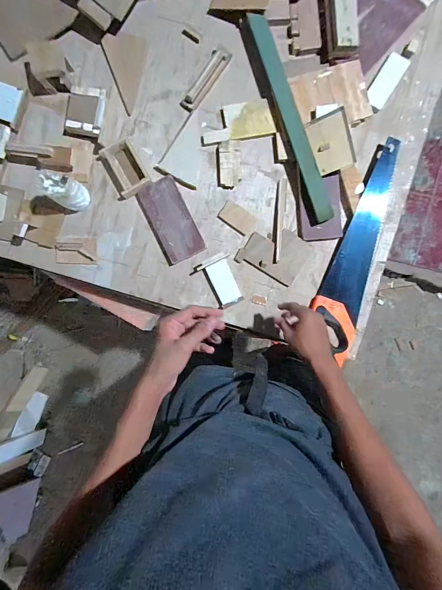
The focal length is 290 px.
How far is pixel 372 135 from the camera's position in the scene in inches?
27.39

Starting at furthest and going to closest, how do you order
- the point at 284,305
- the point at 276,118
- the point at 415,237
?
the point at 415,237 → the point at 276,118 → the point at 284,305

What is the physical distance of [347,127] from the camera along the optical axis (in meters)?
0.636

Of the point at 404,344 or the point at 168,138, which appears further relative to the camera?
the point at 404,344

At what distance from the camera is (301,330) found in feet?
1.812

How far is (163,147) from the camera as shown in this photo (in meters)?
0.707

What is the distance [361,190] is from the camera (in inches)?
26.69

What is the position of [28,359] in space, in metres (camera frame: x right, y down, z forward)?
(-0.985, 0.329, 1.499)

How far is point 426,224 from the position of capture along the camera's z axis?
4.172 feet

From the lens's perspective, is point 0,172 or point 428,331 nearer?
point 0,172

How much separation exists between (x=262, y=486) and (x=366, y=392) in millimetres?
1297

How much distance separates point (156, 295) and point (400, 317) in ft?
3.901

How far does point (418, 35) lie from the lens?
69.0cm

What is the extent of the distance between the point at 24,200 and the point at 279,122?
0.645 metres

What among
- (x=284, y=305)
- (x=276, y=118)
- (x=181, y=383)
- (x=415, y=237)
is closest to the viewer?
(x=181, y=383)

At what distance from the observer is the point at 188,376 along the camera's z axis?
53.7 centimetres

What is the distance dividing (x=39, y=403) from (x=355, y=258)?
1.603m

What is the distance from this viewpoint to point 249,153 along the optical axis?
70.6 cm

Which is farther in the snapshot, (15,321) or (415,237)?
(15,321)

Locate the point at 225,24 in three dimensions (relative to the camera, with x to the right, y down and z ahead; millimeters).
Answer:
(10, -649, 704)

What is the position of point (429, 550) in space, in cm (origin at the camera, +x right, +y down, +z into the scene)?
(22.7, 27.7, 32.0)

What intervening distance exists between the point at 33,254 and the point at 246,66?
0.699 meters

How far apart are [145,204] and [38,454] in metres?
1.546
